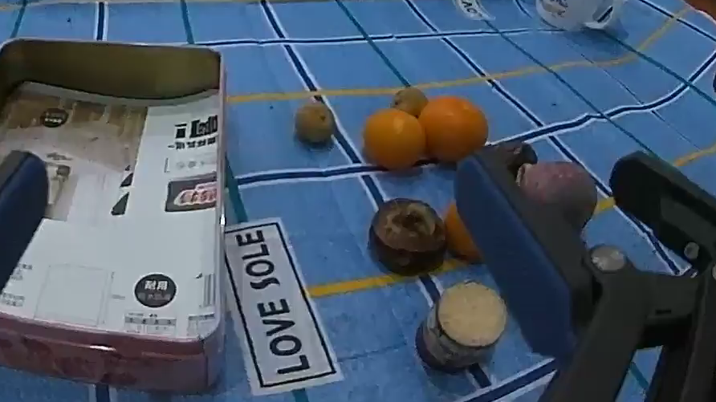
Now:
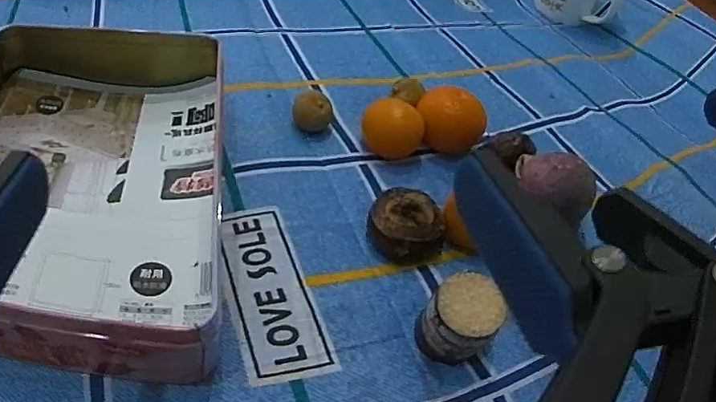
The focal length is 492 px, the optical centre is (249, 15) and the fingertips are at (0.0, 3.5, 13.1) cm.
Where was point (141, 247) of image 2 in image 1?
[146, 259]
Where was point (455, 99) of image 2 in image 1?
[457, 109]
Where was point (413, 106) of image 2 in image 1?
[415, 117]
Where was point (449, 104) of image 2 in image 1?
[450, 114]
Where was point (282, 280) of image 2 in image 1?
[285, 291]
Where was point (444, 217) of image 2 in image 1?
[445, 227]
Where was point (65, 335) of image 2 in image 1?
[70, 346]
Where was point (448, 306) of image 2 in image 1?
[449, 316]
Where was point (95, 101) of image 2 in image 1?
[99, 114]
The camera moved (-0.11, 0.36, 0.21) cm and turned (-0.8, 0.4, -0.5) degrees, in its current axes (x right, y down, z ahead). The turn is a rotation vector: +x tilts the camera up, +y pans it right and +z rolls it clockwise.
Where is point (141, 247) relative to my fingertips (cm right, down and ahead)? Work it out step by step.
Match in image 1: (146, 259)
Lens distortion: too large to triangulate
Depth ≈ 20.7 cm
Right of the camera ≈ -5.0 cm
Down from the camera ≈ 10.8 cm
Offset = (right, down, depth) − fingertips = (-5.0, 10.8, 20.7) − (0.0, 3.5, 13.1) = (-5.0, 7.3, 7.6) cm
Between the fingers? no
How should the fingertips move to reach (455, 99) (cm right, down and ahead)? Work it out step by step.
Match in image 1: (457, 109)
Lens distortion: too large to triangulate
Depth ≈ 28.0 cm
Right of the camera ≈ 12.7 cm
Down from the camera ≈ 5.1 cm
Offset = (right, down, depth) − fingertips = (12.7, 5.1, 28.0) − (0.0, 3.5, 13.1) = (12.7, 1.6, 14.9) cm
Between the fingers? no
